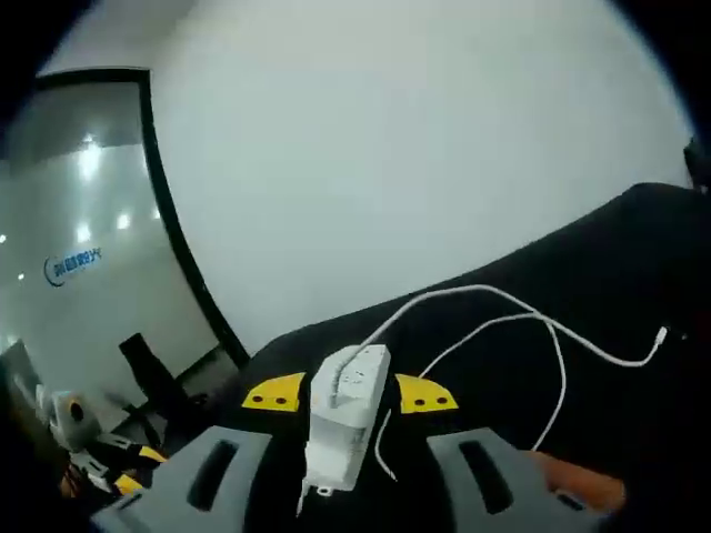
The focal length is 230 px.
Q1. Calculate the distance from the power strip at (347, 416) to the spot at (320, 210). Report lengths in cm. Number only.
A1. 42.9

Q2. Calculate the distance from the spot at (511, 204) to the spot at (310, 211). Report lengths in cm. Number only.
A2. 44.2

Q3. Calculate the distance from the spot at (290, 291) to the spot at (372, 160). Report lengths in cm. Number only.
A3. 39.3

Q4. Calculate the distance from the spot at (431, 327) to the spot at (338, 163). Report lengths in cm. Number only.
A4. 37.3

